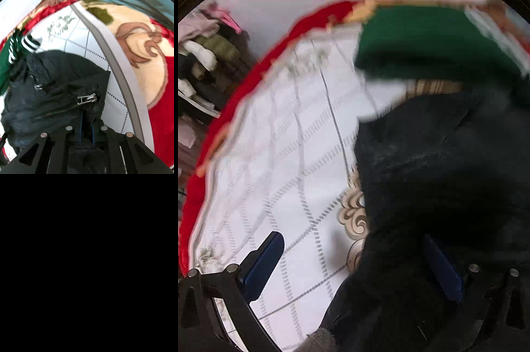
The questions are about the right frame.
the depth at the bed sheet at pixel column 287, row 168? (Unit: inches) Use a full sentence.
From the viewpoint of this photo, the bed sheet at pixel column 287, row 168 is 8.7 inches away.

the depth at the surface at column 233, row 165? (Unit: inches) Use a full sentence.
From the viewpoint of this photo, the surface at column 233, row 165 is 10.5 inches away.

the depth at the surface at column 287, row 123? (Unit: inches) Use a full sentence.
From the viewpoint of this photo, the surface at column 287, row 123 is 10.2 inches away.

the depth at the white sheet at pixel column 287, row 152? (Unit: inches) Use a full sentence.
From the viewpoint of this photo, the white sheet at pixel column 287, row 152 is 9.2 inches away.

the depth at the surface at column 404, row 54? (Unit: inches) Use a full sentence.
From the viewpoint of this photo, the surface at column 404, row 54 is 6.6 inches away.

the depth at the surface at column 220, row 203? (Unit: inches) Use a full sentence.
From the viewpoint of this photo, the surface at column 220, row 203 is 9.6 inches away.

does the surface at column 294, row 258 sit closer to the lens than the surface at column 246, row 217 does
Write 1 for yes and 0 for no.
1

